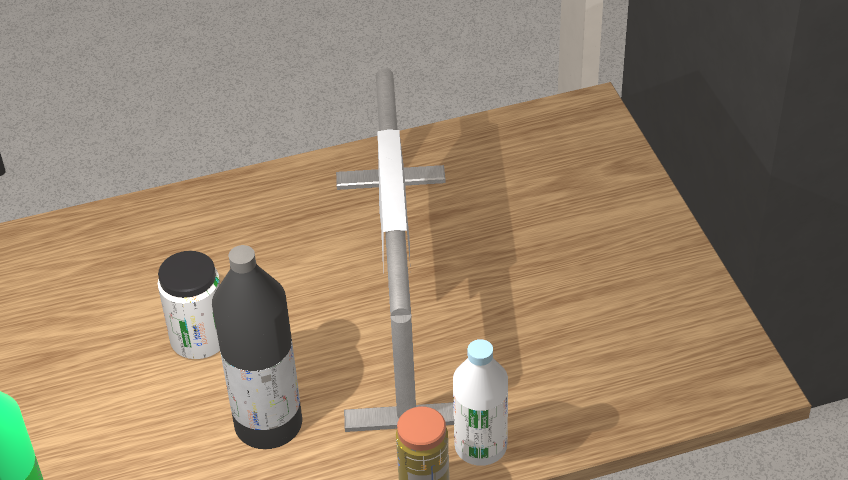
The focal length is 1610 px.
Question: How far is the jar @ x=189, y=303 to the surface at x=396, y=345?
Answer: Roughly 0.29 meters in a straight line.

Question: How far is the surface at x=393, y=406 to the bottle @ x=257, y=353?
Answer: Roughly 0.24 meters in a straight line.

Question: How far is the surface at x=377, y=337 to the surface at x=452, y=407?
Answer: Roughly 0.17 meters in a straight line.

Question: How far is the surface at x=371, y=425 to the surface at x=800, y=280?
Answer: Roughly 1.12 meters in a straight line.

Question: In this picture, how far from the camera is the bottle @ x=257, y=353?
Answer: Looks like 1.91 meters.

Question: Of the two, the surface at x=238, y=282 and the surface at x=377, y=337, which one is farther back?
Answer: The surface at x=377, y=337, by depth.

